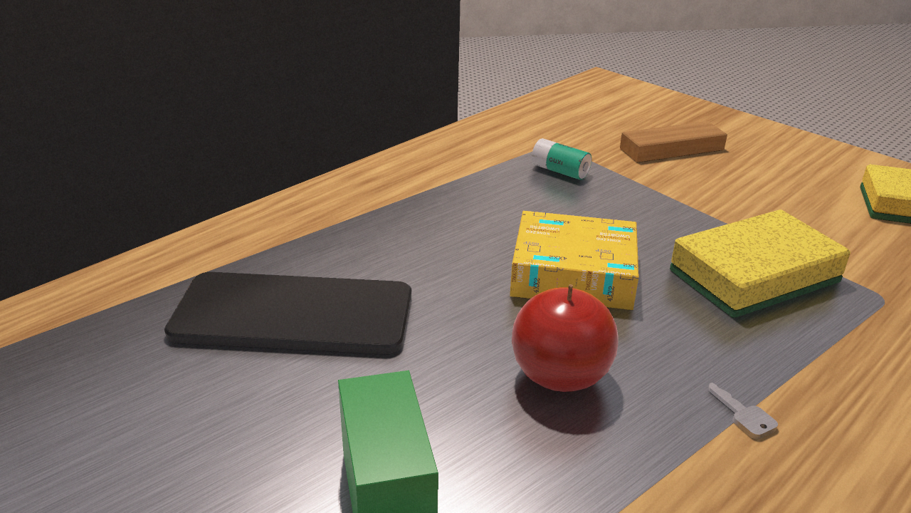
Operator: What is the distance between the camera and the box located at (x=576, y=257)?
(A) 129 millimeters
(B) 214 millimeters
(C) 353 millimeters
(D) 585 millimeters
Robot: (D) 585 millimeters
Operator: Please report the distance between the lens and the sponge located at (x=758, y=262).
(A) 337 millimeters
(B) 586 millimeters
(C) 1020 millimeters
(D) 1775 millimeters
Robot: (B) 586 millimeters
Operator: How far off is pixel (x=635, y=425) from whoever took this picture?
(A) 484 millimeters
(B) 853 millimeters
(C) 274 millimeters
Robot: (A) 484 millimeters
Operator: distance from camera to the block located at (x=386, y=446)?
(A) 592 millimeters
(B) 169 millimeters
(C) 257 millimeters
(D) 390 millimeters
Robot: (D) 390 millimeters
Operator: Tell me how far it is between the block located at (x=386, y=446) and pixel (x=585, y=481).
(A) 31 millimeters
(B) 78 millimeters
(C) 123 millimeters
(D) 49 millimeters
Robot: (C) 123 millimeters
